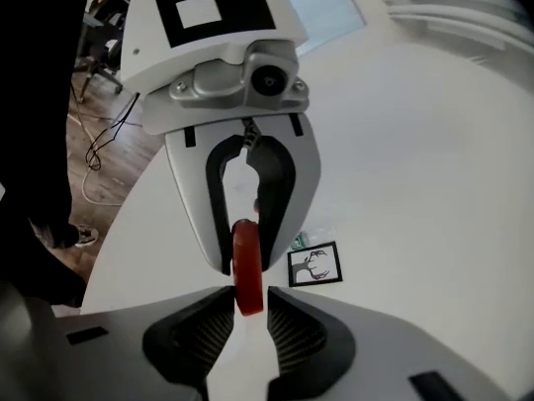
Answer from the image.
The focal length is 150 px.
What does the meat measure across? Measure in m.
0.017 metres
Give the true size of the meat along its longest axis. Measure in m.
0.058 metres
